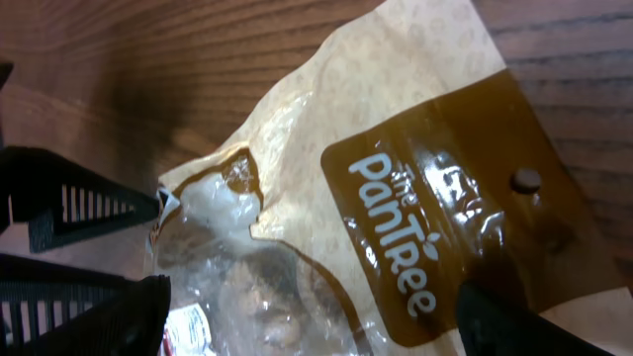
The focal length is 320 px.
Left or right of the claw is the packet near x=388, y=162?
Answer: right
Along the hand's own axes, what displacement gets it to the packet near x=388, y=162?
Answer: right 0.026 metres / up 0.029 metres / forward 0.033 metres
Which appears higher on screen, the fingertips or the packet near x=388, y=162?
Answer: the packet near x=388, y=162
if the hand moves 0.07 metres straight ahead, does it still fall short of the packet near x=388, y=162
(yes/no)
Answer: no
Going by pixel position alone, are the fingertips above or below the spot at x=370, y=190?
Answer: below
